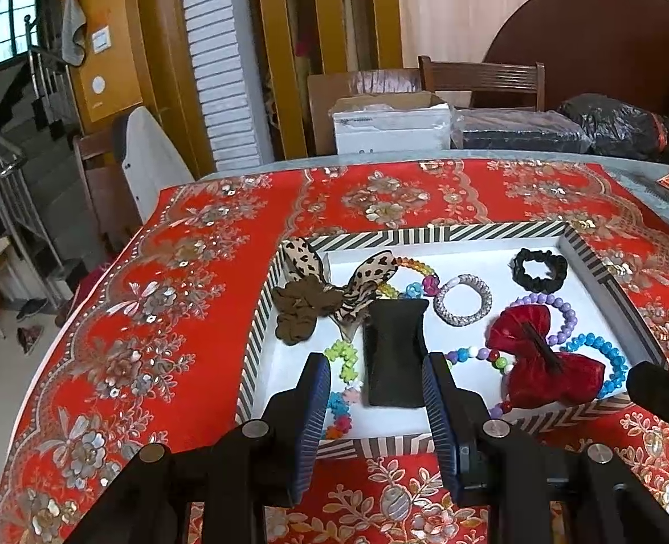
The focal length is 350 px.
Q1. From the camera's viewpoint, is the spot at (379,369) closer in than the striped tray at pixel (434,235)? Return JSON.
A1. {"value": true}

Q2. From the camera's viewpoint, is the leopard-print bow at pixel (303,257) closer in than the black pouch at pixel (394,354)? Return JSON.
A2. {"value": false}

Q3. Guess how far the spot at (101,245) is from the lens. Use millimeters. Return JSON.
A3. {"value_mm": 1221}

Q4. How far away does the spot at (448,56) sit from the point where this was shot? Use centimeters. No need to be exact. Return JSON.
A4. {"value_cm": 99}

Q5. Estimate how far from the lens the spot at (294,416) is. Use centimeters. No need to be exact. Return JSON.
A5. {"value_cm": 9}

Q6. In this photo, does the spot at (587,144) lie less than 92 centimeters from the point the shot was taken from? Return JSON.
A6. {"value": true}

